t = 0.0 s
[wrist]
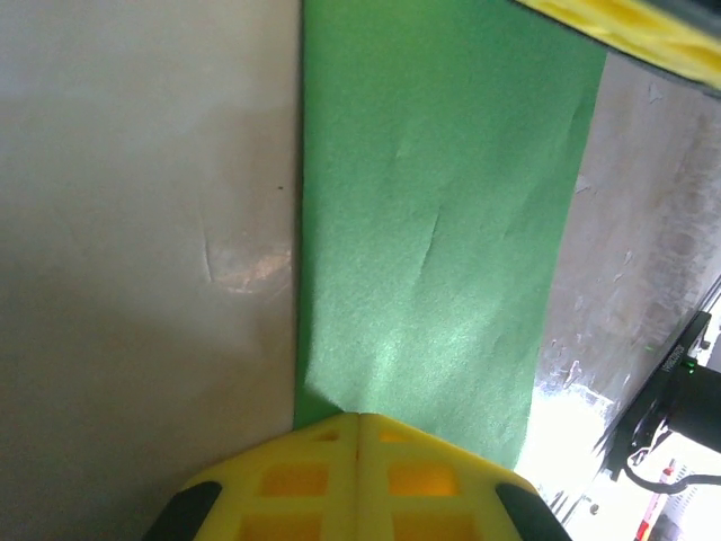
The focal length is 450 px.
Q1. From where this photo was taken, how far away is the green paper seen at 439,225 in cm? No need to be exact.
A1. The camera is 9 cm from the green paper seen at 439,225.

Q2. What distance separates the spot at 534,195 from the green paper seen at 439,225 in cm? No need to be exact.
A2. Around 4 cm, point to point.

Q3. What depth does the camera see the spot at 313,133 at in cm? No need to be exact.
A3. About 6 cm.

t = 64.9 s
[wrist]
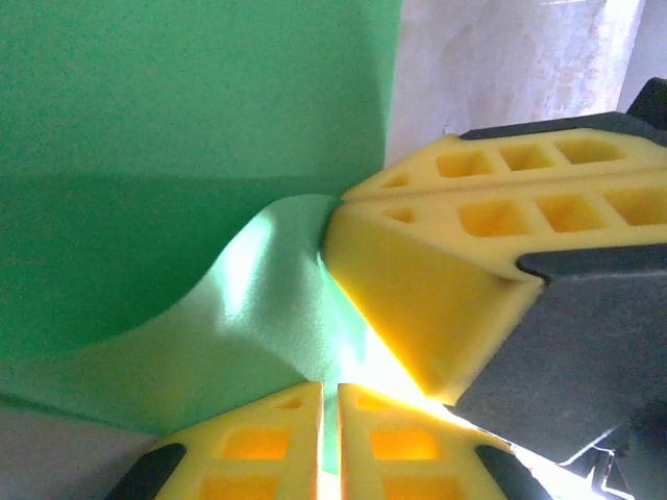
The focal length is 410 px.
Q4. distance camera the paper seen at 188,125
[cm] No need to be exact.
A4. Approximately 6 cm.

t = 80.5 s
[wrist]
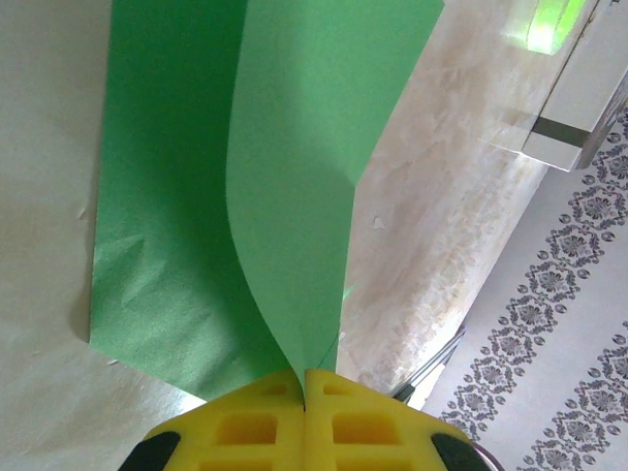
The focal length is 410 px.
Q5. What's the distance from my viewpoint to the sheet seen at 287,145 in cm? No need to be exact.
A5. Roughly 11 cm from the viewpoint.

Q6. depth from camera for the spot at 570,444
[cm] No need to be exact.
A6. Maybe 60 cm.

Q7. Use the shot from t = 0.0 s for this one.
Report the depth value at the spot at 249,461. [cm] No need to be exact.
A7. 7 cm.

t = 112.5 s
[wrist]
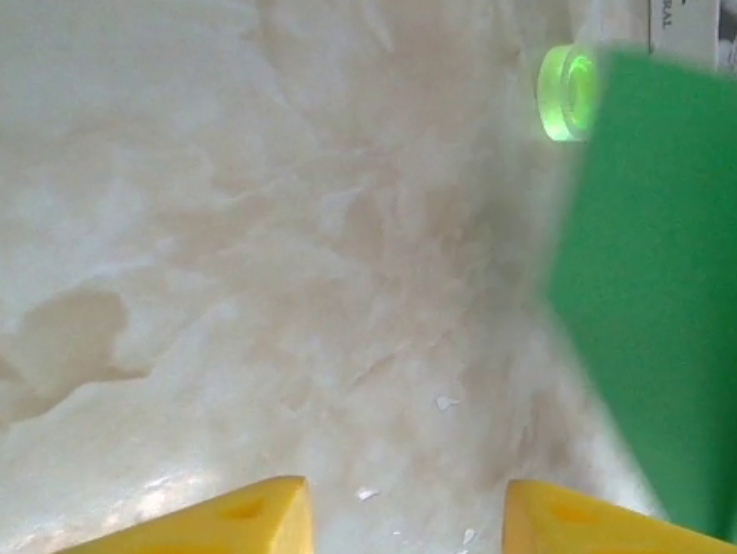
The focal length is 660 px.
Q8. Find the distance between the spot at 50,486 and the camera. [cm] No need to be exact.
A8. It's roughly 16 cm from the lens.

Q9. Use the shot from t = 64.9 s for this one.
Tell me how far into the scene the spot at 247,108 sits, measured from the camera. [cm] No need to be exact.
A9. 6 cm, roughly.

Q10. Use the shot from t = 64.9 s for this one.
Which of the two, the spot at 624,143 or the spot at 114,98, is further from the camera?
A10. The spot at 624,143 is the farther one.

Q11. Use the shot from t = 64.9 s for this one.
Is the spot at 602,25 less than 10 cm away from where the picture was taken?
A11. Nope

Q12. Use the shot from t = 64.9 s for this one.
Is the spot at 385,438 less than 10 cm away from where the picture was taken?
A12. Yep

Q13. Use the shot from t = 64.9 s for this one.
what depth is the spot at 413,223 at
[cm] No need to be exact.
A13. Roughly 7 cm.

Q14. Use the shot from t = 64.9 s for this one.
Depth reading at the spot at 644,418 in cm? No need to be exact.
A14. Roughly 8 cm.

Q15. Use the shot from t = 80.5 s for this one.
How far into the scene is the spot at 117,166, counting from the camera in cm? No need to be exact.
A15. The camera is 8 cm from the spot at 117,166.

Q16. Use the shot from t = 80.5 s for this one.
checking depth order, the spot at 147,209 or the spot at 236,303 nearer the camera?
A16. The spot at 147,209 is nearer.

